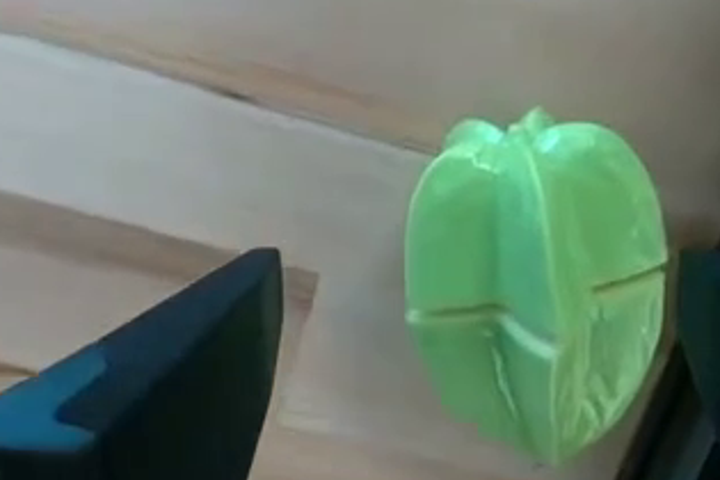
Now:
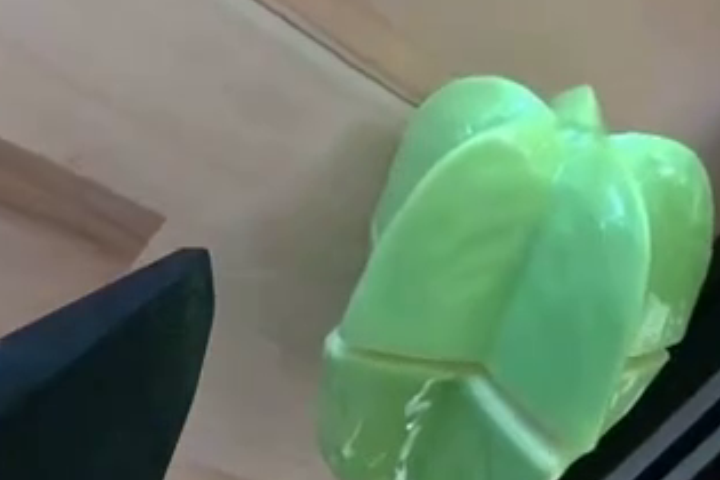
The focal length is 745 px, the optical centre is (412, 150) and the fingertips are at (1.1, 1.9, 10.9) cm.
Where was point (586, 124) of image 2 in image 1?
[531, 129]
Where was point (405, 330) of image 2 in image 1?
[443, 292]
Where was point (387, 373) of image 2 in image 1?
[453, 323]
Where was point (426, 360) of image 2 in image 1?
[465, 309]
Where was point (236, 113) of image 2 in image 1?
[338, 195]
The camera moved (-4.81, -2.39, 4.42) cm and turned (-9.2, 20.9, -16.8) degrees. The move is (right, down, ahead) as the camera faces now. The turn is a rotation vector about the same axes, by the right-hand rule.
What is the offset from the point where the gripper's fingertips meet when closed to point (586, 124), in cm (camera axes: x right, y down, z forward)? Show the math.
Match in image 1: (531, 129)
Lens distortion: small
Corrected for the turn = (531, 129) rotated by (9.2, -20.9, 16.8) degrees = (278, 3)
Parallax in x = 278 - 586 = -308 px
Pixels from centre = 278 - 412 = -134 px
Depth = (focal length * move right - pixels from centre * move ahead) / parallax = (745 * (-4.81) - (-134) * 4.42) / (-308) = (-3583.45 - (-592.28)) / (-308) = -2991.17 / (-308) = 9.7 cm
Right of the camera = (x - centre x) * depth / focal length = (586 - 412) * 9.7 / 745 = 2.3 cm
Down from the camera = (y - centre y) * depth / focal length = (124 - 150) * 9.7 / 745 = -0.3 cm
From the fingertips = (right, down, depth) - fingertips = (2.3, -0.3, 9.7) - (1.1, 1.9, 10.9) = (1.2, -2.2, -1.2) cm
Between the fingers? no
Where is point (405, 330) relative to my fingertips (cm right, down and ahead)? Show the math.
Match in image 1: (443, 292)
Lens distortion: small
Corrected for the turn = (443, 292) rotated by (9.2, -20.9, 16.8) degrees = (140, 138)
Parallax in x = 140 - 405 = -265 px
Pixels from centre = 140 - 412 = -272 px
Depth = (focal length * move right - pixels from centre * move ahead) / parallax = (745 * (-4.81) - (-272) * 4.42) / (-265) = (-3583.45 - (-1202.24)) / (-265) = -2381.21 / (-265) = 9.0 cm
Right of the camera = (x - centre x) * depth / focal length = (405 - 412) * 9.0 / 745 = -0.1 cm
Down from the camera = (y - centre y) * depth / focal length = (330 - 150) * 9.0 / 745 = 2.2 cm
From the fingertips = (right, down, depth) - fingertips = (-0.1, 2.2, 9.0) - (1.1, 1.9, 10.9) = (-1.2, 0.3, -1.9) cm
Between the fingers? yes
